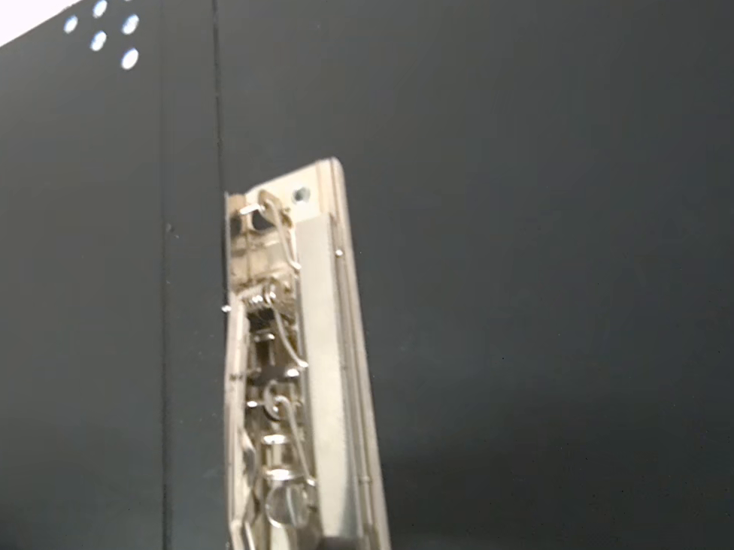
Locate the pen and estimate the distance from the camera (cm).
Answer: I don't see a pen.
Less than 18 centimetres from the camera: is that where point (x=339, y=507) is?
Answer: Yep.
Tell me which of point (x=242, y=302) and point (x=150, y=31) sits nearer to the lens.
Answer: Point (x=242, y=302) is nearer.
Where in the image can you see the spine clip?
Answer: (x=312, y=397)
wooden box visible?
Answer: Nope.
